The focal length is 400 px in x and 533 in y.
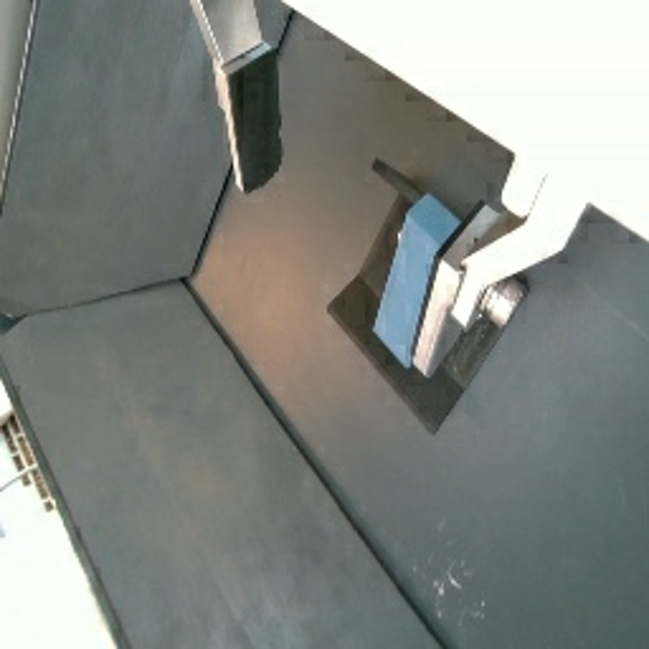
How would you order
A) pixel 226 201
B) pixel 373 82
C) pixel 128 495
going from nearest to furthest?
pixel 373 82, pixel 128 495, pixel 226 201

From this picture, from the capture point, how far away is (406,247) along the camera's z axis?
0.886 ft

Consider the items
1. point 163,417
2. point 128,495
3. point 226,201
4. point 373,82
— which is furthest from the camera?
point 226,201

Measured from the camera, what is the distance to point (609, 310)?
0.903ft

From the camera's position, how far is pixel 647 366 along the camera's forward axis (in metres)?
0.266

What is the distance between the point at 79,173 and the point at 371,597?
436 millimetres

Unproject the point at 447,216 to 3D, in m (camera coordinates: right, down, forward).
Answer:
(0.086, -0.053, 0.260)

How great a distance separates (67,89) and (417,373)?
393mm

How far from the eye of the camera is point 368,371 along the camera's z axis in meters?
0.373

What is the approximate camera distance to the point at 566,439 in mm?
293

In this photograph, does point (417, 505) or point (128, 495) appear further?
point (128, 495)

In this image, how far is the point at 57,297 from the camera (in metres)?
0.472

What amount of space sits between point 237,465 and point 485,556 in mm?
238

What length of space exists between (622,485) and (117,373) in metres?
0.472

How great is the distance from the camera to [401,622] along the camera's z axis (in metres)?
0.349

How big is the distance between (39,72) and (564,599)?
57.6cm

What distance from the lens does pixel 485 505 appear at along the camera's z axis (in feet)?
1.067

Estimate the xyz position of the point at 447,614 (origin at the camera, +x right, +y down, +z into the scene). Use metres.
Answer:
(0.115, 0.193, 0.347)

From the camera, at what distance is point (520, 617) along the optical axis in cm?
31.6

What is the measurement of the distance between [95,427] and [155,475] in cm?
8.2

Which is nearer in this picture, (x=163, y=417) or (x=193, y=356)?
(x=163, y=417)

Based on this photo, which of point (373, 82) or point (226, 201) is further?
point (226, 201)

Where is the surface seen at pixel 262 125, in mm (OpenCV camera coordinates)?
(-21, -57, 150)
